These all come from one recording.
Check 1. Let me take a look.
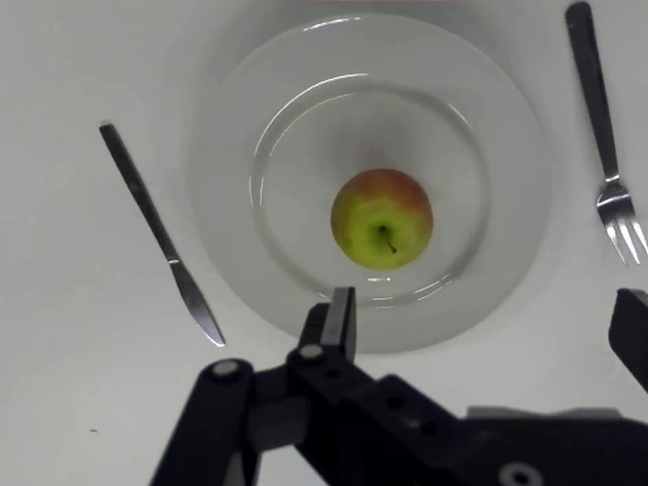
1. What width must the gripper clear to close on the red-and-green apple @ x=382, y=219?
My estimate is 2.5 inches.
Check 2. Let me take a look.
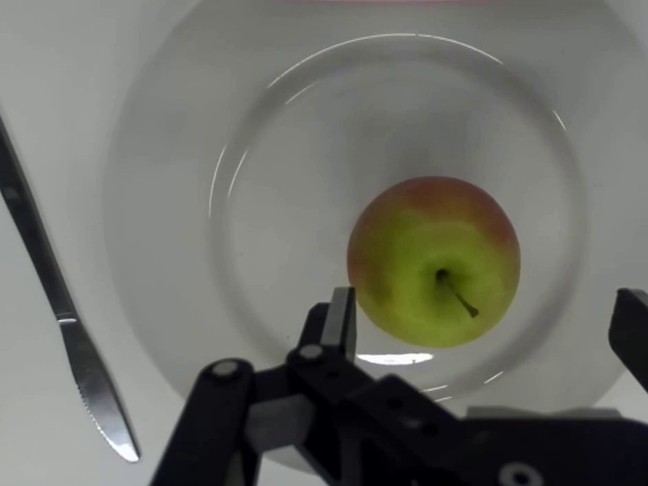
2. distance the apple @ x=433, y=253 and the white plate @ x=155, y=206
Roughly 5.0 inches in a straight line.
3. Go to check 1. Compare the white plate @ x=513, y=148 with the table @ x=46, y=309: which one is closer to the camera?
It's the white plate.
